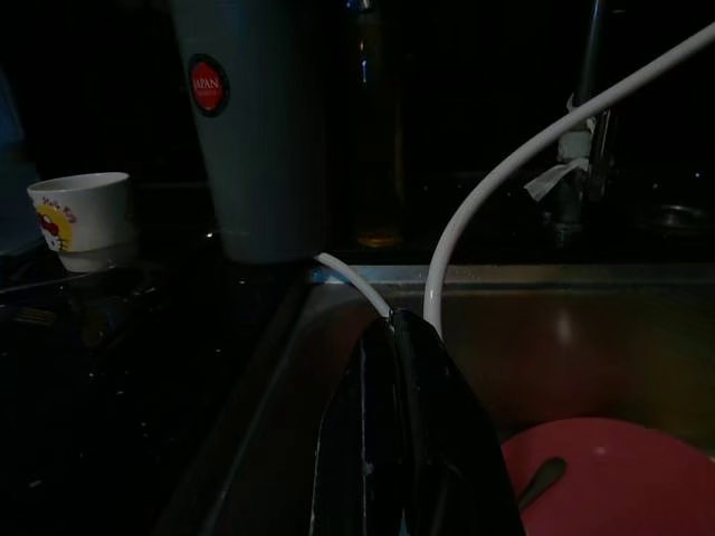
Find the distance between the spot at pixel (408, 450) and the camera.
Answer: about 2.6 inches
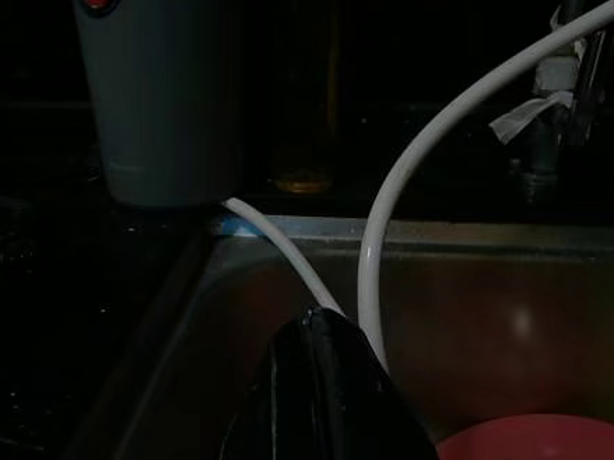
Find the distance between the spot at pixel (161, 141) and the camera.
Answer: about 15.9 inches
